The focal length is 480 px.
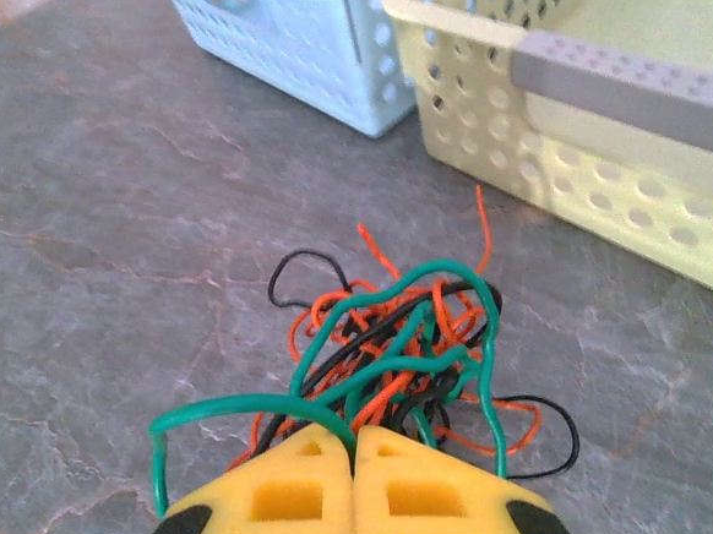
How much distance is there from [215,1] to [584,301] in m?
0.250

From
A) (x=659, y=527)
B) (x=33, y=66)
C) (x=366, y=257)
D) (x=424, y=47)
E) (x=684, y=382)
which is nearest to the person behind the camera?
(x=659, y=527)

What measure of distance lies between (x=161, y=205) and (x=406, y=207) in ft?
0.448

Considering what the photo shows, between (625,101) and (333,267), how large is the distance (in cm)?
12.7

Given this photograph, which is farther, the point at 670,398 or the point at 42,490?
the point at 42,490

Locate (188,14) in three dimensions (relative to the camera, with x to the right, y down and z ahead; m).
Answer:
(-0.113, -0.169, 0.318)

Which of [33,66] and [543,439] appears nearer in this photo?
[543,439]

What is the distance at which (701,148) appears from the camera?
121mm

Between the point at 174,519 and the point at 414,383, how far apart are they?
72 millimetres

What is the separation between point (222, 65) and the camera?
33.6cm

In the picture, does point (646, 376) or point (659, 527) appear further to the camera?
point (646, 376)

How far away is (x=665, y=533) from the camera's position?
135 millimetres

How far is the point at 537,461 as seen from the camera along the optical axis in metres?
0.153

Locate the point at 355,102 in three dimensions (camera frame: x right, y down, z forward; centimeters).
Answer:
(0.0, -8.2, 23.8)

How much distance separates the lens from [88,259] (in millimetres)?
251

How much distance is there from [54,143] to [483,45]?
0.299 meters

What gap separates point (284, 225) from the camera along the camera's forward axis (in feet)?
0.771

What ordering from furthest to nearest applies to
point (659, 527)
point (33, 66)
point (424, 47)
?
point (33, 66) > point (424, 47) > point (659, 527)

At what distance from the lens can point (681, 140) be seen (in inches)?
4.86

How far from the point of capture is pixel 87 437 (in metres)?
0.190

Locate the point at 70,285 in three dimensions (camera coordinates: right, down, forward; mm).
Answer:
(-146, 10, 242)

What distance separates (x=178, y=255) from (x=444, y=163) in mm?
140

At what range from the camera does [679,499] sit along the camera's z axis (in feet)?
0.457
